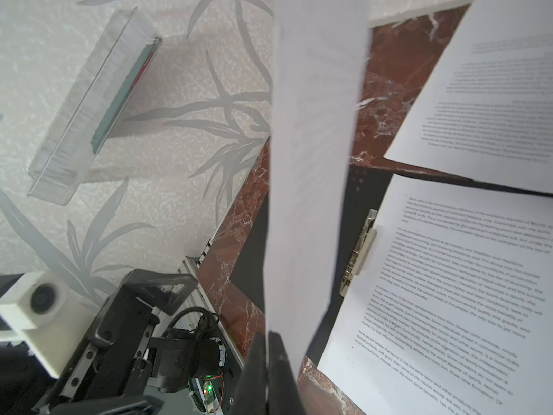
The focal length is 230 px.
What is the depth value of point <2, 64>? 388 mm.
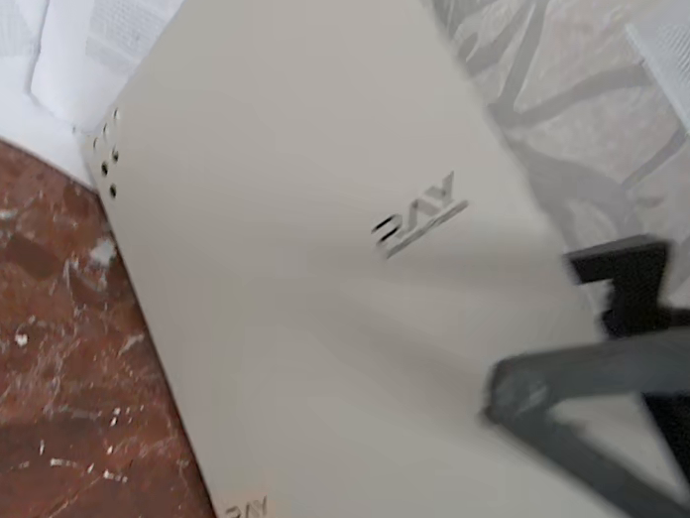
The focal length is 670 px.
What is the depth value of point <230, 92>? 318 mm.
